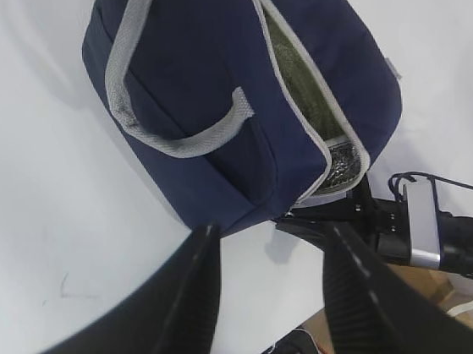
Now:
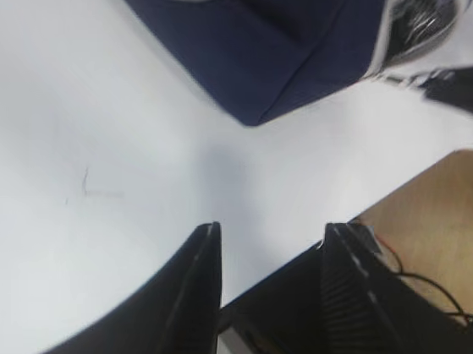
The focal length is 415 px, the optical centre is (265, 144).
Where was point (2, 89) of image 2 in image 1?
[0, 197]
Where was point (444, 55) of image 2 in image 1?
[374, 181]
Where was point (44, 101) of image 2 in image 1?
[37, 209]
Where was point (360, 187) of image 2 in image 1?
[308, 294]
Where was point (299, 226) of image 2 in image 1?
[254, 331]
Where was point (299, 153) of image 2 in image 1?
[256, 261]
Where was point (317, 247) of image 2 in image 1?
[270, 352]
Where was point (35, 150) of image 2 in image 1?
[21, 254]
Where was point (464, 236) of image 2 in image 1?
hidden
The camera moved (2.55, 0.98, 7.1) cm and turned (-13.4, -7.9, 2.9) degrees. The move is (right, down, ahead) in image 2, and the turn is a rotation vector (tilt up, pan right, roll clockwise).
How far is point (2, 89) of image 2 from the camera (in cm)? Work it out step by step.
Match in image 1: (0, 197)
Lens distortion: small
Corrected for the turn = (0, 197) rotated by (13.4, 7.9, -2.9) degrees = (76, 110)
Parallax in x = 76 - 2 = 74 px
Pixels from centre = 76 - 265 = -189 px
Depth = (focal length · move right - pixels from centre · move ahead) / parallax = (415 · 2.55 - (-189) · 7.1) / 74 = (1058.25 - (-1341.9)) / 74 = 2400.15 / 74 = 32.4 cm
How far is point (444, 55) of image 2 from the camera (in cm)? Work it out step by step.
Match in image 1: (374, 181)
Lens distortion: small
Corrected for the turn = (374, 181) rotated by (13.4, 7.9, -2.9) degrees = (439, 75)
Parallax in y = 75 - 55 = 20 px
Pixels from centre = 75 - 144 = -69 px
Depth = (focal length · move down - pixels from centre · move ahead) / parallax = (415 · 0.98 - (-69) · 7.1) / 20 = (406.7 - (-489.9)) / 20 = 896.6 / 20 = 44.8 cm
